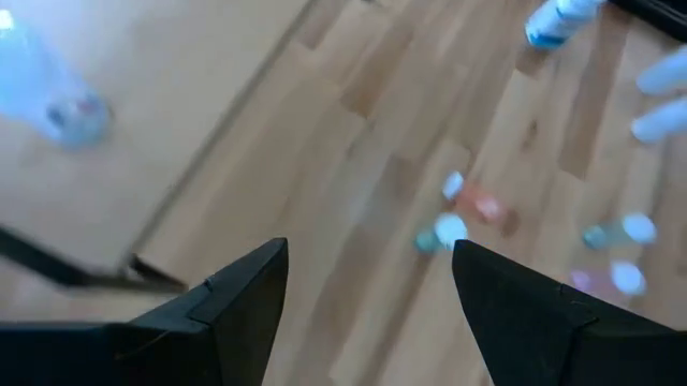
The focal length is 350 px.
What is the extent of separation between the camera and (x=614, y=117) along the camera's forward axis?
447mm

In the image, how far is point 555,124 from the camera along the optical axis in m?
0.428

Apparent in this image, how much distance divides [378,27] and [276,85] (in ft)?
0.496

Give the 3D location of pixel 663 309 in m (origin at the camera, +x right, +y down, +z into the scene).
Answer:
(0.352, 0.125, 0.381)

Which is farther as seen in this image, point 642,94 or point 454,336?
point 642,94

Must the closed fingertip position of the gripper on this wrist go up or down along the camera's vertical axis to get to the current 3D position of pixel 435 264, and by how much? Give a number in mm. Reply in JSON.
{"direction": "down", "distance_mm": 50}

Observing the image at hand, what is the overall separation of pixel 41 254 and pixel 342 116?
0.292 meters

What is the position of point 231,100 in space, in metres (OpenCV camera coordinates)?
(-0.068, -0.057, 0.206)

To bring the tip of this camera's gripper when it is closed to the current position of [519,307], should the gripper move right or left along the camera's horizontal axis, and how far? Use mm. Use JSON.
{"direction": "right", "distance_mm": 27}

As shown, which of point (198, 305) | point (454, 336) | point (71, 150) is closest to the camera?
point (198, 305)

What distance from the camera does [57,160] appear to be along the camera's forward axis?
182mm

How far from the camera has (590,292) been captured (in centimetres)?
37.2

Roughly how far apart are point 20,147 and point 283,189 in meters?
0.200

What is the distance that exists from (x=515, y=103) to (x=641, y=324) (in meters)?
0.422

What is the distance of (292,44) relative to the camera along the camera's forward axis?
15.60 inches

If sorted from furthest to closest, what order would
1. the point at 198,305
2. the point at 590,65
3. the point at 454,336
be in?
the point at 590,65
the point at 454,336
the point at 198,305

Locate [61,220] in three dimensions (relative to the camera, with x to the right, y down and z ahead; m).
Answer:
(-0.144, 0.012, 0.174)

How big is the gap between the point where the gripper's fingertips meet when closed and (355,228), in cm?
24.0

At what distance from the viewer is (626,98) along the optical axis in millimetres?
459

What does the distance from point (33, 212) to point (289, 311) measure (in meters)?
0.203

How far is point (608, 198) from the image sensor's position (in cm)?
41.0

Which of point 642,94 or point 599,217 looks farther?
point 642,94

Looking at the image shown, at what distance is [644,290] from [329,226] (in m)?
0.360

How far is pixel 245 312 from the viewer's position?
0.070 metres

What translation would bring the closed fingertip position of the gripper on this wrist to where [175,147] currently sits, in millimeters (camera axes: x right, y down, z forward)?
(-106, -47, 84)

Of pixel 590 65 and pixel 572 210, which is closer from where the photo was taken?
pixel 572 210

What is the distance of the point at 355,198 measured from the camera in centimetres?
35.8
